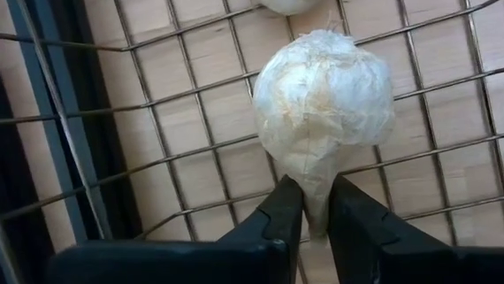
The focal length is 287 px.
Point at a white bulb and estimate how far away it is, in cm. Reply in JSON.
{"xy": [323, 101], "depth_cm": 7.8}
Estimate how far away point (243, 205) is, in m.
0.162
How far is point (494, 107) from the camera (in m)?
0.143
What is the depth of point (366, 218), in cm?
7.0
